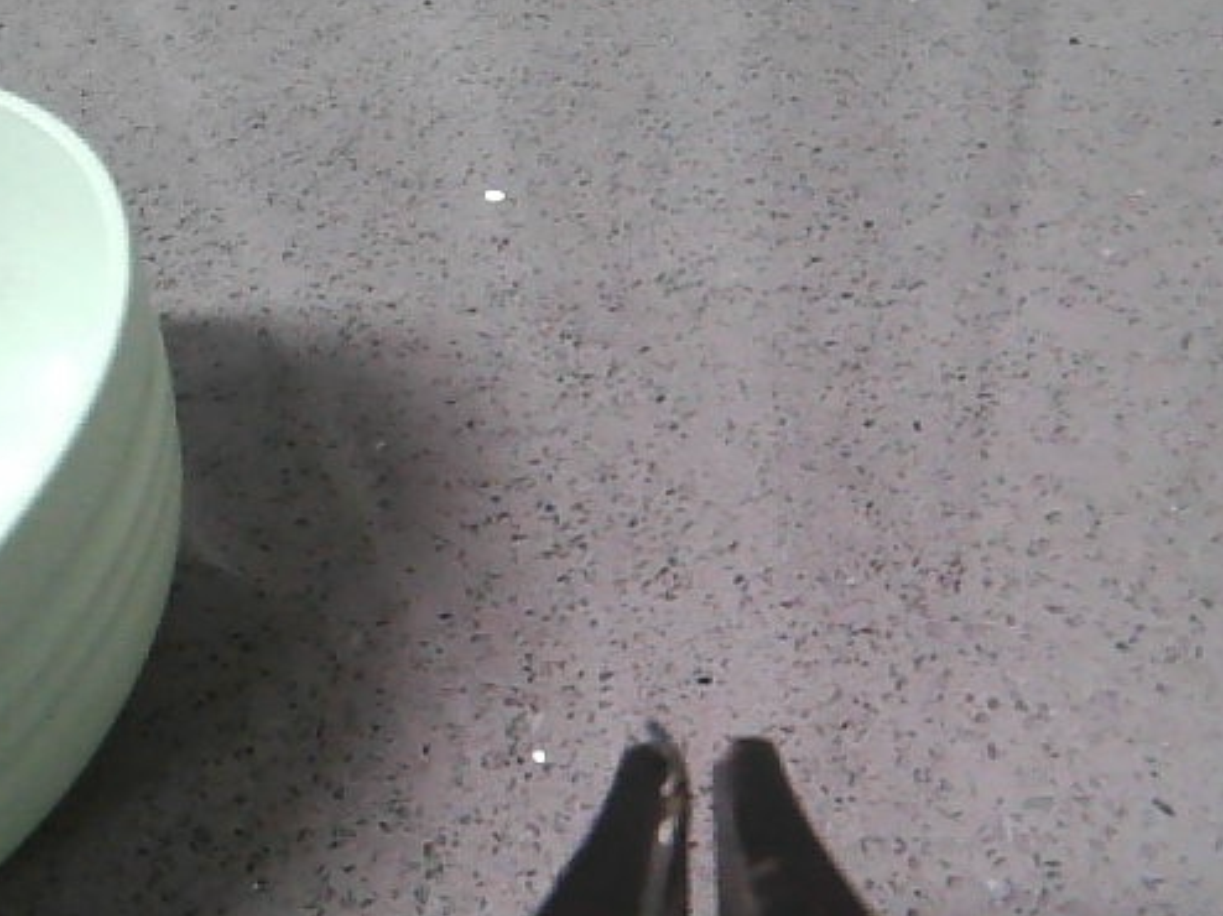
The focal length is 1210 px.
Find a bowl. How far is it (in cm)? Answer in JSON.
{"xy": [33, 476], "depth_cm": 16.8}
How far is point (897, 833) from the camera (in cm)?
22.6
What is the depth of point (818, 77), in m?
0.394
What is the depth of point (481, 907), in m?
0.223
